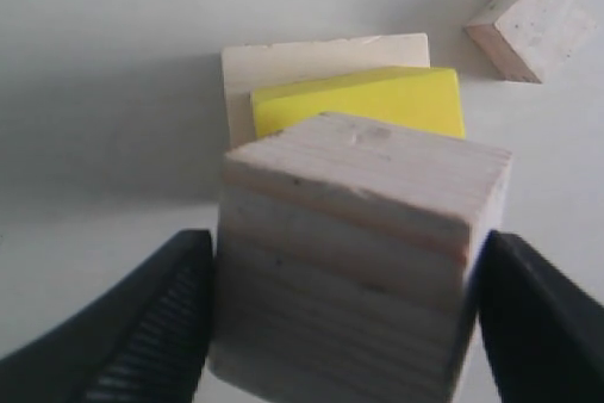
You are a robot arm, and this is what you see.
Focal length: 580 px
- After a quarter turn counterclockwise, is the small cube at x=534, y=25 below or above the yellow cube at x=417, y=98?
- above
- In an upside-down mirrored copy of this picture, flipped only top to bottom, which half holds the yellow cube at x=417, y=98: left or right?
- right
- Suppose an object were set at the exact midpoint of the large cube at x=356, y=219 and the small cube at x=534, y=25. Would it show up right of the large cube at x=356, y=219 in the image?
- yes
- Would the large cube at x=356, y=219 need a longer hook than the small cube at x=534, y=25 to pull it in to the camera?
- no
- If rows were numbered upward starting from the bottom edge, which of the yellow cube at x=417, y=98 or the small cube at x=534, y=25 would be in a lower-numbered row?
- the yellow cube
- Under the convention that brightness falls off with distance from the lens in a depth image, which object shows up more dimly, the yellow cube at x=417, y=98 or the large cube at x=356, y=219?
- the yellow cube
